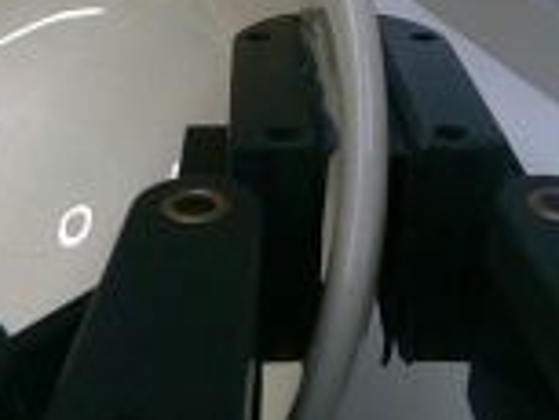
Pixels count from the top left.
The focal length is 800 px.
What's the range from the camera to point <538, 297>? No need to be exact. roughly 0.07 m
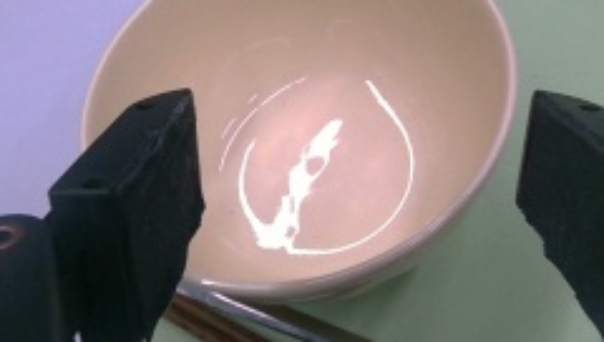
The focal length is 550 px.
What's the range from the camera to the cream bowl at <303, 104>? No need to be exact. roughly 0.20 m
